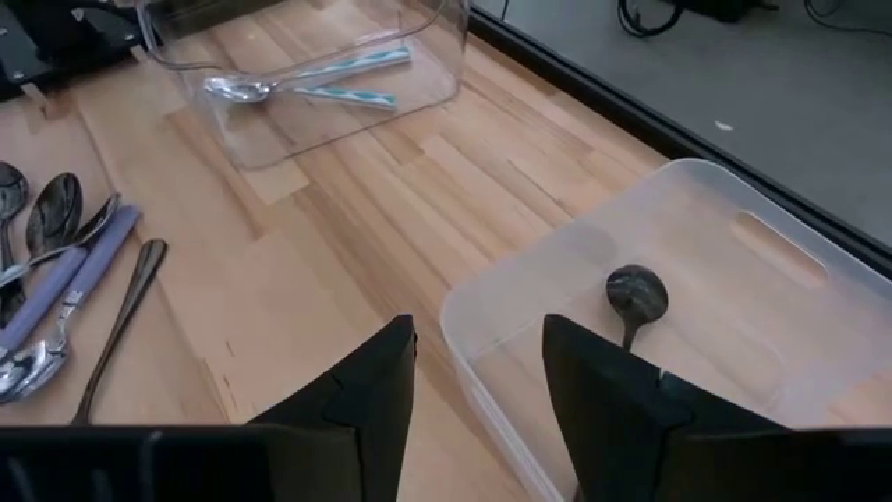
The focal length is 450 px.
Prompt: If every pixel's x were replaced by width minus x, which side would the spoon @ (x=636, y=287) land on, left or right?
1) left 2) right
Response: 1

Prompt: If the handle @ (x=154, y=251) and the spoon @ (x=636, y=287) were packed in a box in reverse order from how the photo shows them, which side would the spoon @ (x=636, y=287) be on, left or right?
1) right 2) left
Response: 2

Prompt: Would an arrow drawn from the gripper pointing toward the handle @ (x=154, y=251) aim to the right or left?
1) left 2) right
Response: 1

